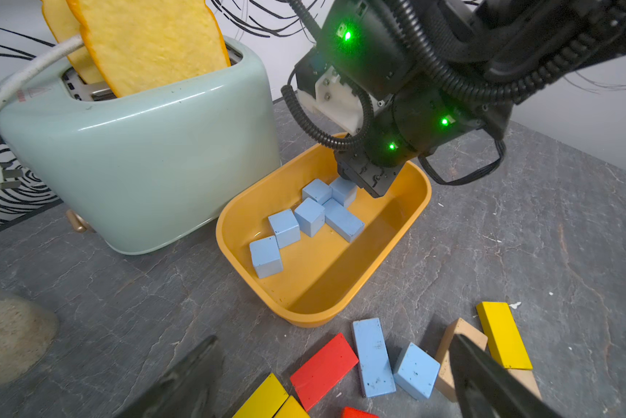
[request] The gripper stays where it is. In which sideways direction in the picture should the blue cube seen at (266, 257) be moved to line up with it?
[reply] right
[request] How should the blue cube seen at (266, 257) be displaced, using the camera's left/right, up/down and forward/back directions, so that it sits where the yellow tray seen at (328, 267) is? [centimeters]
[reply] right by 6.8 centimetres, down by 1.9 centimetres, forward by 3.1 centimetres
